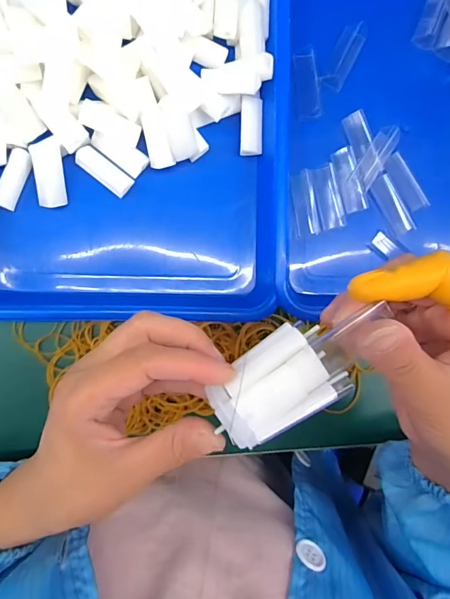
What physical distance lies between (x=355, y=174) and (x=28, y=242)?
0.897ft

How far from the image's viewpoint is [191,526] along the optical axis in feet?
0.92

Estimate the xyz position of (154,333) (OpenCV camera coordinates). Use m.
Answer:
(-0.036, 0.017, 0.209)

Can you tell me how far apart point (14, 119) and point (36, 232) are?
84mm

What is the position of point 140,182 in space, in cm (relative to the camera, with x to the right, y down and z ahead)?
(-6.9, -9.6, 32.3)

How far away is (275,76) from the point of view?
316 mm

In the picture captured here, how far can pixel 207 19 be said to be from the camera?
31.7 cm

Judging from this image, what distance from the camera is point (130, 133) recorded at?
1.014ft

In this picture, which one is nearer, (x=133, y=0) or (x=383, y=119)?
(x=133, y=0)

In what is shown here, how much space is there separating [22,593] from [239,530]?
135 mm

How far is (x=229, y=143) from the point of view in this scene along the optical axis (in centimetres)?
33.6

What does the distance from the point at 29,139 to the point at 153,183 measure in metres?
0.10

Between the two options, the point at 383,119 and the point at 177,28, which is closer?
the point at 177,28

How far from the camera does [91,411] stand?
194 mm

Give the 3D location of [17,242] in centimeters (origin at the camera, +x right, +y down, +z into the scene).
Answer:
(-16.2, -4.5, 31.0)

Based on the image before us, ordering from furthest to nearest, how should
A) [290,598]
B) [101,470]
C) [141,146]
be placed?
[141,146]
[290,598]
[101,470]

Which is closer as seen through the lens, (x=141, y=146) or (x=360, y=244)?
(x=141, y=146)

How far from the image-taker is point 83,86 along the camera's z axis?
0.975 ft

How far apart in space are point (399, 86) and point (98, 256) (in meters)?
0.33

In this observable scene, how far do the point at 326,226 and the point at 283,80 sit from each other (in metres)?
0.12

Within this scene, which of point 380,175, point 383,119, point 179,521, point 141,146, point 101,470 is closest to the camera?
point 101,470

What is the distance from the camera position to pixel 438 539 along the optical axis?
0.27 metres

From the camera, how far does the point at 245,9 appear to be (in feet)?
1.03
